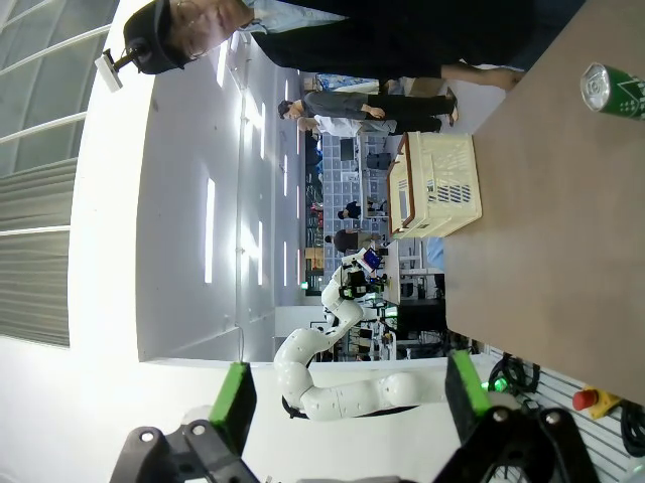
- How much more distant from the viewpoint is the point at (208, 62) than the point at (173, 349)?
1: 0.4 metres 2: 1.0 metres 3: 1.4 metres 4: 0.7 metres
- 4
- The point at (130, 214) is how far from the camera?
1: 1.4 metres 2: 2.2 metres 3: 0.9 metres 4: 3.4 metres
- 2
- For this image, determine the depth of the point at (93, 203).
1: 2.2 metres 2: 9.6 metres 3: 4.6 metres 4: 1.0 metres
- 1
